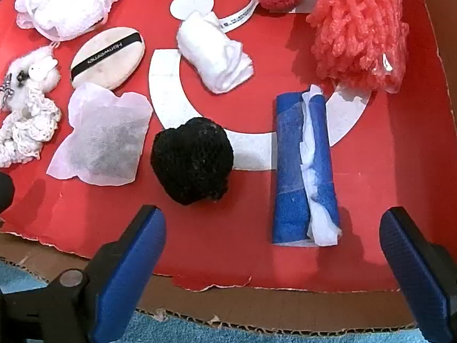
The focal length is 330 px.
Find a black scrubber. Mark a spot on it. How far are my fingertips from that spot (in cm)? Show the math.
Where the fingertips would meet: pixel (273, 214), depth: about 12.9 cm
Black scrubber: pixel (191, 155), depth: about 13.7 cm
Ahead = object depth - fingertip depth = 13.7 - 12.9 = 0.8 cm
Right of the fingertips: about -3.4 cm
Down from the fingertips: about -2.3 cm
Total distance = sqrt(ahead^2 + right^2 + down^2) = sqrt(0.8^2 + (-3.4)^2 + (-2.3)^2) = 4.2 cm
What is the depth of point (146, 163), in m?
0.170
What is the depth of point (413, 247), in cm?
8.3
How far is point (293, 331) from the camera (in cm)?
9.6
